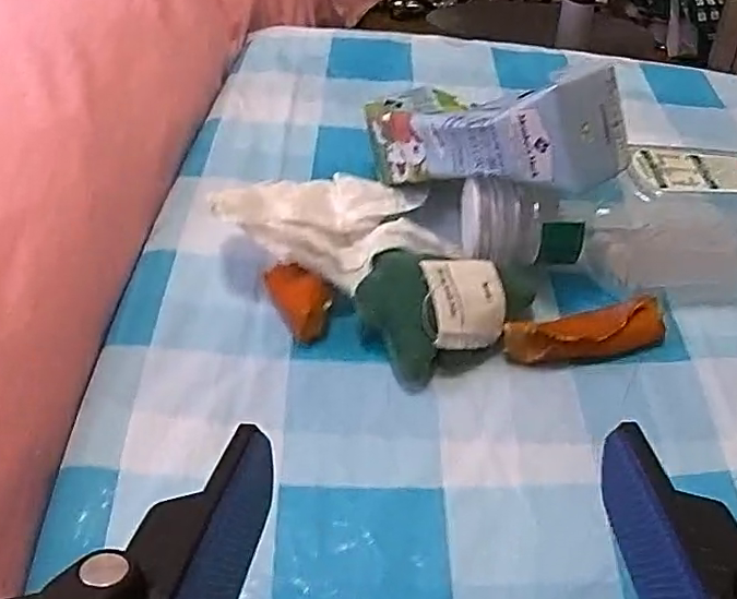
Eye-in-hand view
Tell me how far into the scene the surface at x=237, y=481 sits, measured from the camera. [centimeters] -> Maybe 10.6 cm.
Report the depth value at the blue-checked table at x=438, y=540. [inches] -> It's about 8.3 in away.
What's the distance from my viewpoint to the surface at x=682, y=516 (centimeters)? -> Maybe 8.6 cm.
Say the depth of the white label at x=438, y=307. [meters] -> The depth is 0.250 m.
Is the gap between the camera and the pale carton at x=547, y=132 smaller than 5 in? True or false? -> false
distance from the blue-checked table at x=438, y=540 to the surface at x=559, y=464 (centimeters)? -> Straight line: 5.4 cm.
